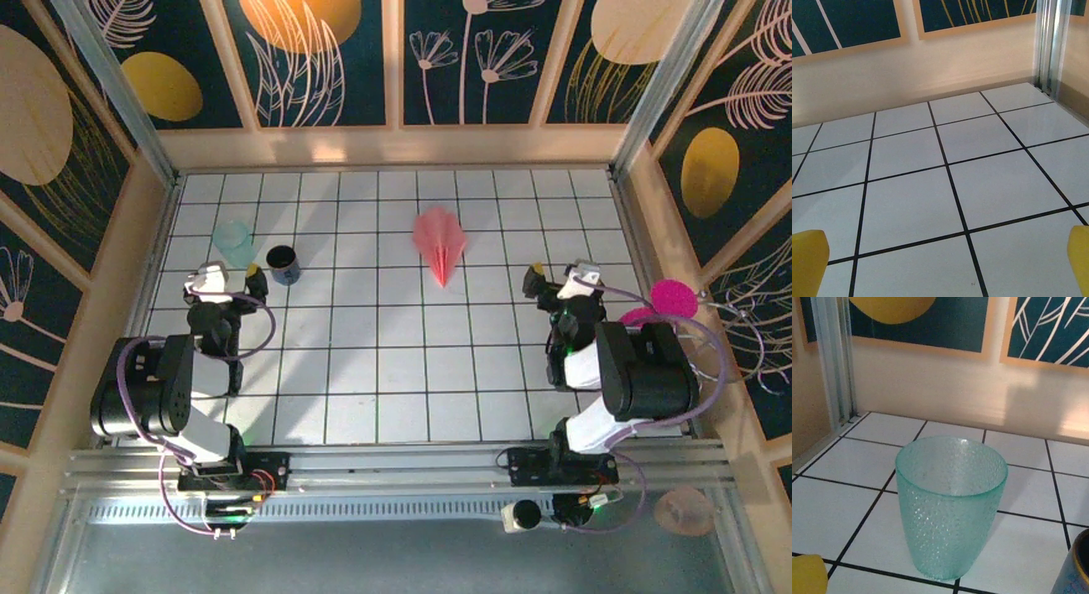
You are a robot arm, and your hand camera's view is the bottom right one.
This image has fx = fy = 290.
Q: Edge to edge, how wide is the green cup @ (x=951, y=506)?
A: approx. 6.5cm
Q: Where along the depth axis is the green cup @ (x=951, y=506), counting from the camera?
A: approx. 16.8cm
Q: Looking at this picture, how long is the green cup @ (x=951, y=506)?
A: approx. 11.3cm
